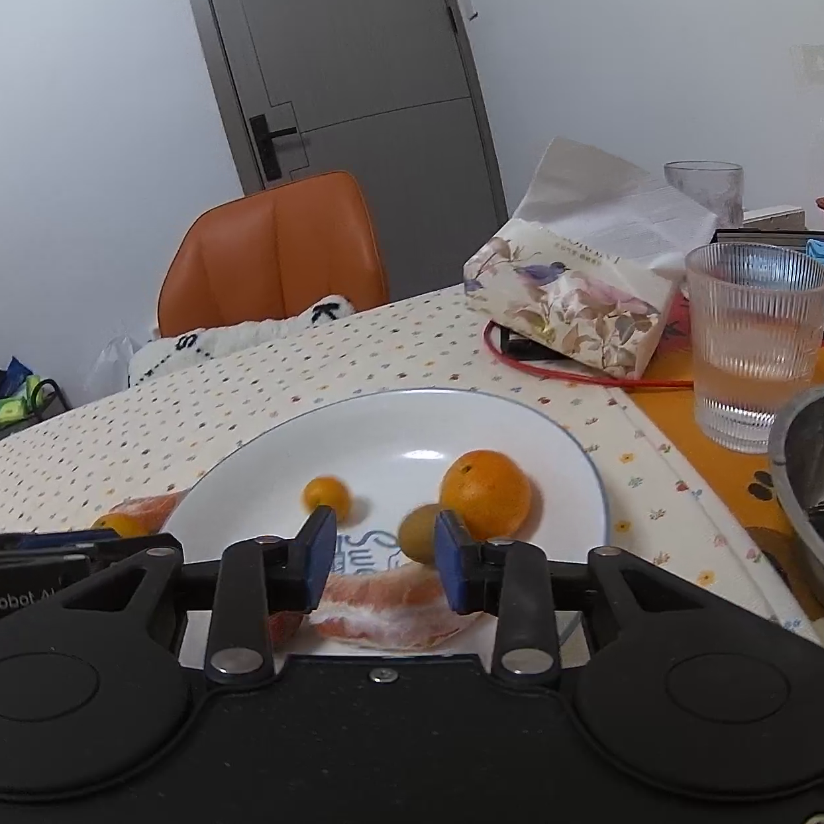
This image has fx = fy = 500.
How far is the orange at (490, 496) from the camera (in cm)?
22.0
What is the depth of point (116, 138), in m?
1.376
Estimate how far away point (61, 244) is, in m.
1.499
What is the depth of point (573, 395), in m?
0.305
